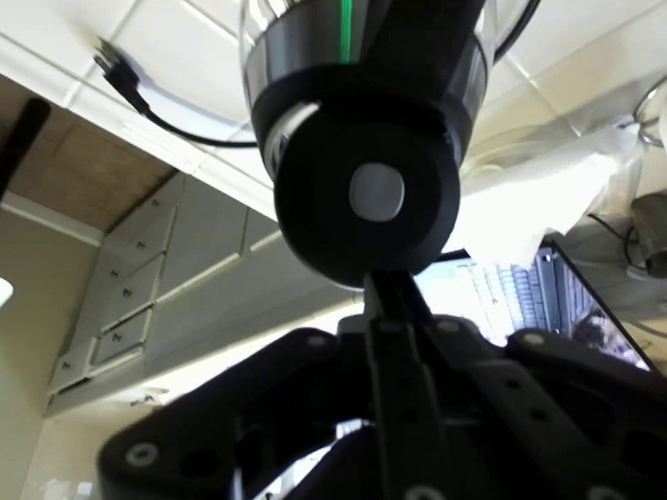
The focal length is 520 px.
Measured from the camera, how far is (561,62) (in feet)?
1.592

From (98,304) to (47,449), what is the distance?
2.007ft

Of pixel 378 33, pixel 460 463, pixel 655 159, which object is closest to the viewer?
pixel 460 463

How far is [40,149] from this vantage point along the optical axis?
2028mm

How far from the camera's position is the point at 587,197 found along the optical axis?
0.558 m

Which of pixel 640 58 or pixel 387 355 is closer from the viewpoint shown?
pixel 387 355

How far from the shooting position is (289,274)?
1.139 m

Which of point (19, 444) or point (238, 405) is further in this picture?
point (19, 444)

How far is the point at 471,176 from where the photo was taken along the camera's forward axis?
0.607m

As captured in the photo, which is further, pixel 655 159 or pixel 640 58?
pixel 655 159

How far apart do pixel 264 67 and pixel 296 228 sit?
0.285ft

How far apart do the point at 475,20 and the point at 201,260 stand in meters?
1.392

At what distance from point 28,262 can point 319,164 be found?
8.099 feet

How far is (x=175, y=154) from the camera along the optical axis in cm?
60.0

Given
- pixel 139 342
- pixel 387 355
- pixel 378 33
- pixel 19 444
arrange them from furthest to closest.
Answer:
pixel 19 444
pixel 139 342
pixel 378 33
pixel 387 355

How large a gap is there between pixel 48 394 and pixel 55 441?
20.5cm

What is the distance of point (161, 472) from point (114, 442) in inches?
0.48

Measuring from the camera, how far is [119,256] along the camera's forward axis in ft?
7.220

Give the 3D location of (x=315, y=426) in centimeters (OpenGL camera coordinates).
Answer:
(-0.4, -4.2, -12.3)

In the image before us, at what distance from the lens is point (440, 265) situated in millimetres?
775

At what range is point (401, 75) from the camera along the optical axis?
226 millimetres

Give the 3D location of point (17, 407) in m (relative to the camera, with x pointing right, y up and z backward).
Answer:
(-1.300, -0.651, -2.031)

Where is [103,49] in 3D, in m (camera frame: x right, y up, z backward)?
(-0.218, 0.190, -0.475)
